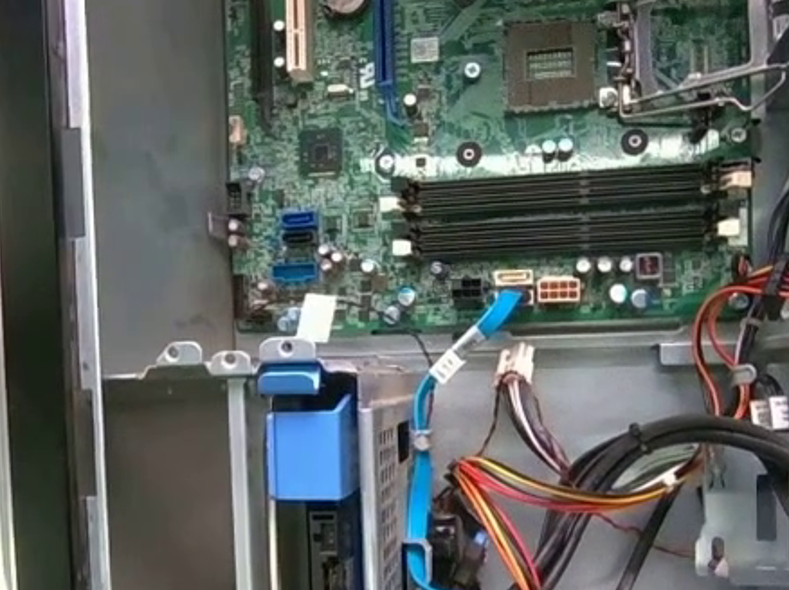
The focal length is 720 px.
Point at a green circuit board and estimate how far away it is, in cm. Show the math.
Pixel: (505, 62)
Edges: (229, 148), (750, 148)
Apparent size = 750 - 229 = 521 px
Real size ≈ 24.7 cm
Distance = focal length × real size / apparent size = 720 × 24.7 / 521 = 34.1 cm
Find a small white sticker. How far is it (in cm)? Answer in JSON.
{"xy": [317, 313], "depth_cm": 30.3}
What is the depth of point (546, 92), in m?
0.329
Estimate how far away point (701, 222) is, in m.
0.316
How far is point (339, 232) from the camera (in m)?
0.352
